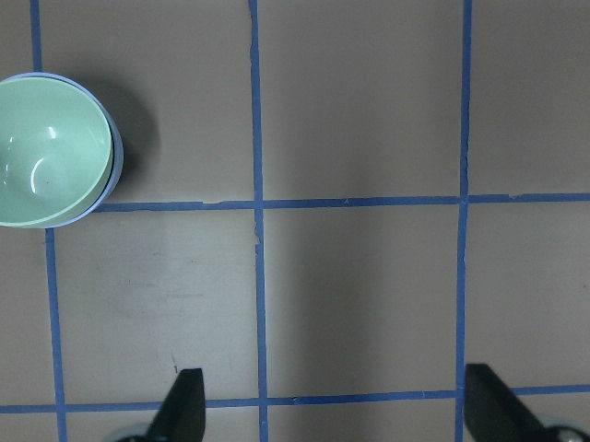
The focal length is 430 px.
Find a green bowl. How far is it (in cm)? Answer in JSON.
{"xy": [56, 142], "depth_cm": 46.4}
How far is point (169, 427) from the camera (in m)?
0.113
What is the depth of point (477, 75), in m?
0.477
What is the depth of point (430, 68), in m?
0.473
